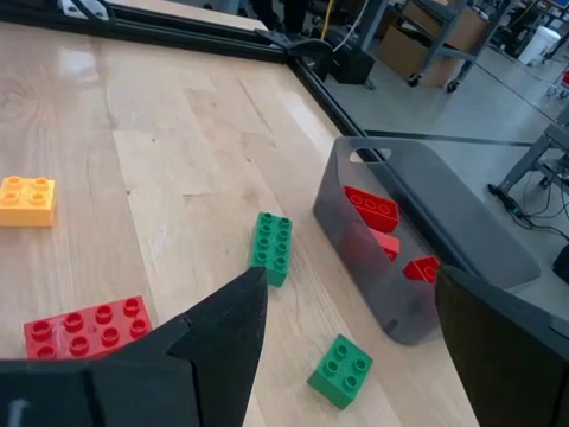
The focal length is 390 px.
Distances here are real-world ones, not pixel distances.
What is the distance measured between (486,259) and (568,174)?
2.828 m

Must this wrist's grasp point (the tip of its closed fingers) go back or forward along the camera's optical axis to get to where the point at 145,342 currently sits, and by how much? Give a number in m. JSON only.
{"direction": "back", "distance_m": 0.042}

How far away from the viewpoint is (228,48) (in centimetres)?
59.2

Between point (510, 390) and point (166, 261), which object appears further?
point (166, 261)

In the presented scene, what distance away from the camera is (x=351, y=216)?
34.3 cm

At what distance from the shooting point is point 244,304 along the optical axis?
0.082 m

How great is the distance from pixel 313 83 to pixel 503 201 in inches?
89.00

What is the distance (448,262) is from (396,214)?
78 mm

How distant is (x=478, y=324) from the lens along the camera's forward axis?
0.079 meters

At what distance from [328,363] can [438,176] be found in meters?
0.243

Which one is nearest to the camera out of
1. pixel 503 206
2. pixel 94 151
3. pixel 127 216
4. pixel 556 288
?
pixel 127 216

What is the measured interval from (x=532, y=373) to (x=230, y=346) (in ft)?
0.177

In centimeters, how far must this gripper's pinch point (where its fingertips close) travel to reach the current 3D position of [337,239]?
26.1

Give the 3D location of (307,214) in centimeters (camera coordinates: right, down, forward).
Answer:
(2.5, 0.1, 40.0)

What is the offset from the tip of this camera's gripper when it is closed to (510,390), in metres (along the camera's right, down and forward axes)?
(0.023, 0.014, -0.040)

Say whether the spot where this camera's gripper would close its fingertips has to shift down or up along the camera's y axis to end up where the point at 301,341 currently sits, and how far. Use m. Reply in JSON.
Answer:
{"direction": "down", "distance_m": 0.078}

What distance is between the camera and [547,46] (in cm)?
407.0

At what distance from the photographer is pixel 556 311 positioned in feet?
5.808

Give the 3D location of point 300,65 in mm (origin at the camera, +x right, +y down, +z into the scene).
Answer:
(27, -242, 633)

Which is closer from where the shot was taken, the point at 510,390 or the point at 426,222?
the point at 510,390

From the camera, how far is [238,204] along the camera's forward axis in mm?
378

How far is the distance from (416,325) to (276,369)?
11.5 cm

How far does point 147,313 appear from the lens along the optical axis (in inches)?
9.92

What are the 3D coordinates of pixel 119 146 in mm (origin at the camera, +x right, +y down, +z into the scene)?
(-158, -64, 381)

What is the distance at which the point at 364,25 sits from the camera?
2.926 metres

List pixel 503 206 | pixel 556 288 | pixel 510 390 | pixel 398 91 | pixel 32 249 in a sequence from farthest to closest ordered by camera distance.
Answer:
pixel 398 91
pixel 503 206
pixel 556 288
pixel 32 249
pixel 510 390

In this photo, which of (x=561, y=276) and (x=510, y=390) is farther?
(x=561, y=276)
